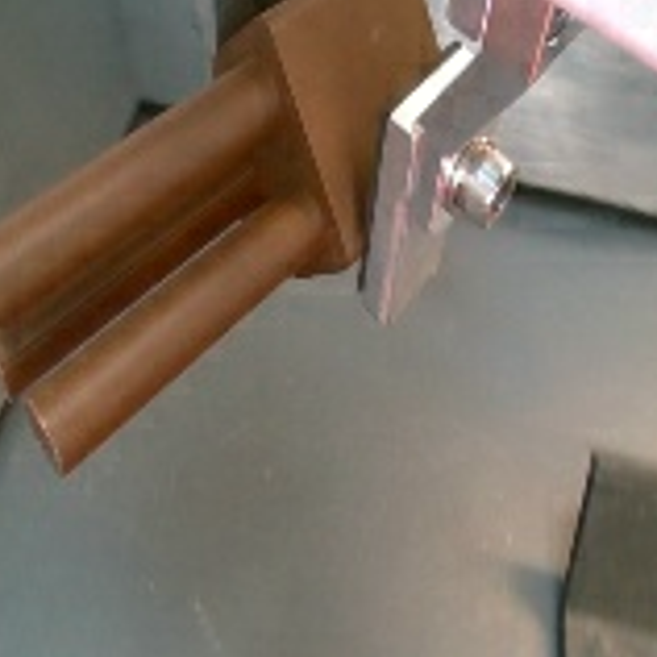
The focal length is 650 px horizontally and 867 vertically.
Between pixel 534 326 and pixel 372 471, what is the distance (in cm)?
9.0

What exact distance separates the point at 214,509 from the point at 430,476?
0.08m

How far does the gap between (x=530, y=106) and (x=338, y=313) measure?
0.378 feet

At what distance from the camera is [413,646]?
21.4 cm

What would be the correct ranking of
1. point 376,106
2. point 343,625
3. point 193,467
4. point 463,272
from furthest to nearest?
point 463,272 > point 193,467 > point 343,625 > point 376,106

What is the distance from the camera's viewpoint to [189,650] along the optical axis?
0.677 ft

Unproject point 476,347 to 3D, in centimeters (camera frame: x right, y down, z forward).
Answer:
(6.0, 0.6, 27.3)

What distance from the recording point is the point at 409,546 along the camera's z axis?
0.23 metres

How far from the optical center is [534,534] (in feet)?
0.78

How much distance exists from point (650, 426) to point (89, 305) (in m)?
0.23

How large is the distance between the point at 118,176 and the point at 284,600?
14.2 cm

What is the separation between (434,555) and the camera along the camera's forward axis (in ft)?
0.75

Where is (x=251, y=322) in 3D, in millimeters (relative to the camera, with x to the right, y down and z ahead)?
(-32, -2, 270)

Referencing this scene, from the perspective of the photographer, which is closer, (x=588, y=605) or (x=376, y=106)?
(x=376, y=106)

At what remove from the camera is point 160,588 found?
0.704 ft

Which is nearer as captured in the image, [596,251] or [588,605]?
[588,605]

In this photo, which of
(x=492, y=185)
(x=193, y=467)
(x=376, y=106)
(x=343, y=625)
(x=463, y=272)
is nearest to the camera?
(x=492, y=185)

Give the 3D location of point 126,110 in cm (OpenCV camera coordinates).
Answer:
(-9.8, -8.0, 31.0)

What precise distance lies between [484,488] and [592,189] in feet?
0.41

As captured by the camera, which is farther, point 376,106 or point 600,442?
point 600,442

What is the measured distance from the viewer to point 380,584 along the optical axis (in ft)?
0.73

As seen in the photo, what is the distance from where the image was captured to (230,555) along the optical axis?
0.22 m

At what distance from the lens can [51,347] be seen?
11.3cm
